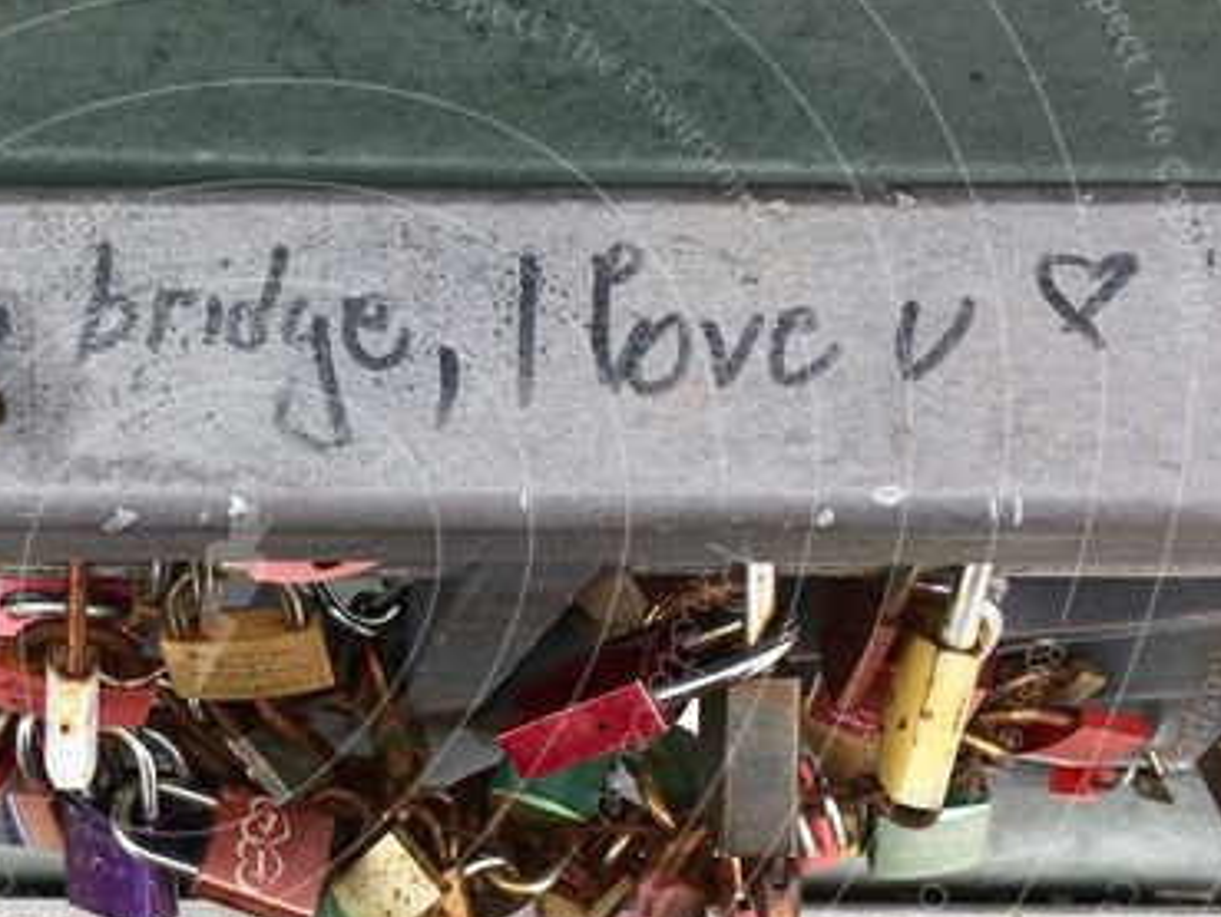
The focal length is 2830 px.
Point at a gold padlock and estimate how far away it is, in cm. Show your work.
Position in the image: (934, 693)
Endpoints: (901, 806), (977, 567)
Apparent span = √((977 - 901)² + (806 - 567)²) = 251 px
True span ≈ 6.8 cm
Distance from the camera = focal length × true span / apparent span = 2830 × 6.8 / 251 = 76.7 cm
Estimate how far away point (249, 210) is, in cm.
62.1
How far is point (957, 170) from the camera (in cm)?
64.0
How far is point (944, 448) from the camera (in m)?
0.622
